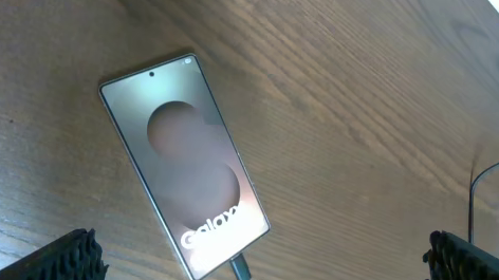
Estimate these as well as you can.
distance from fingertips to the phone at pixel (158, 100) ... 18.7 centimeters
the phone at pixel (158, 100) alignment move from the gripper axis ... 8.3 centimeters left, 2.1 centimeters down
